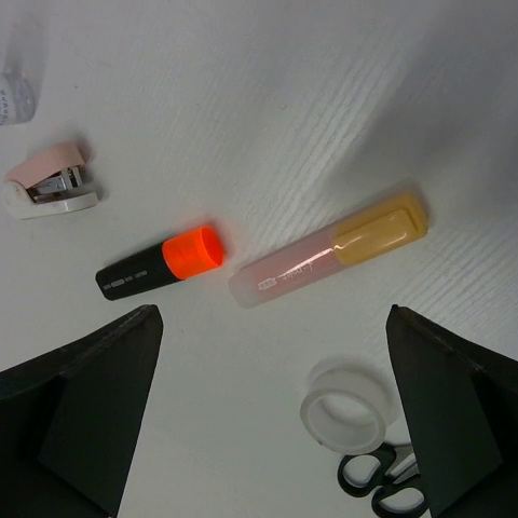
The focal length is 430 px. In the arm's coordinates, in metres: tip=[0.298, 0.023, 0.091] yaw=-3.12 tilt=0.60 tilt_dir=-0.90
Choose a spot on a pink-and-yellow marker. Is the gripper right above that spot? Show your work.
Pink-and-yellow marker: at (329, 250)
Where the gripper would land: (331, 243)
Gap right in the image ≈ -0.001 m
Gap up in the image ≈ -0.005 m
Image right, in the arm's axes = (cos(yaw), sin(yaw)) = (cos(-3.12), sin(-3.12)) = (-1.000, -0.022)
Image up, in the arm's axes = (-sin(yaw), cos(yaw)) = (0.022, -1.000)
Move = gap right · image right + gap up · image up = -0.001 · (-1.000, -0.022) + (-0.005) · (0.022, -1.000) = (0.001, 0.005) m
New position = tip + move = (0.298, 0.023) + (0.001, 0.005) = (0.299, 0.028) m
Length of the move = √(0.001² + 0.005²) = 0.005 m
Lined up (within 0.02 m)? 0.005 < 0.02, so yes
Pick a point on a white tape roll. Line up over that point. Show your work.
White tape roll: at (351, 408)
Where the gripper would land: (331, 243)
Gap right in the image ≈ 0.015 m
Gap up in the image ≈ -0.112 m
Image right, in the arm's axes = (cos(yaw), sin(yaw)) = (cos(-3.12), sin(-3.12)) = (-1.000, -0.022)
Image up, in the arm's axes = (-sin(yaw), cos(yaw)) = (0.022, -1.000)
Move = gap right · image right + gap up · image up = 0.015 · (-1.000, -0.022) + (-0.112) · (0.022, -1.000) = (-0.017, 0.112) m
New position = tip + move = (0.298, 0.023) + (-0.017, 0.112) = (0.281, 0.135) m
Length of the move = √((-0.017)² + 0.112²) = 0.113 m
Lined up before moving (within 0.02 m)? 0.113 ≥ 0.02, so no
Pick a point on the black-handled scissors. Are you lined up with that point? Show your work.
Black-handled scissors: at (387, 480)
Where the gripper would land: (331, 243)
Gap right in the image ≈ 0.042 m
Gap up in the image ≈ -0.161 m
Image right, in the arm's axes = (cos(yaw), sin(yaw)) = (cos(-3.12), sin(-3.12)) = (-1.000, -0.022)
Image up, in the arm's axes = (-sin(yaw), cos(yaw)) = (0.022, -1.000)
Move = gap right · image right + gap up · image up = 0.042 · (-1.000, -0.022) + (-0.161) · (0.022, -1.000) = (-0.046, 0.160) m
New position = tip + move = (0.298, 0.023) + (-0.046, 0.160) = (0.252, 0.183) m
Length of the move = √((-0.046)² + 0.160²) = 0.166 m
Lined up (within 0.02 m)? 0.166 ≥ 0.02, so no
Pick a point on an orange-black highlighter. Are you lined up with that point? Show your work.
Orange-black highlighter: at (162, 264)
Where the gripper would land: (331, 243)
Gap right in the image ≈ -0.106 m
Gap up in the image ≈ -0.028 m
Image right, in the arm's axes = (cos(yaw), sin(yaw)) = (cos(-3.12), sin(-3.12)) = (-1.000, -0.022)
Image up, in the arm's axes = (-sin(yaw), cos(yaw)) = (0.022, -1.000)
Move = gap right · image right + gap up · image up = -0.106 · (-1.000, -0.022) + (-0.028) · (0.022, -1.000) = (0.105, 0.030) m
New position = tip + move = (0.298, 0.023) + (0.105, 0.030) = (0.403, 0.053) m
Length of the move = √(0.105² + 0.030²) = 0.109 m
Lined up (within 0.02 m)? 0.109 ≥ 0.02, so no
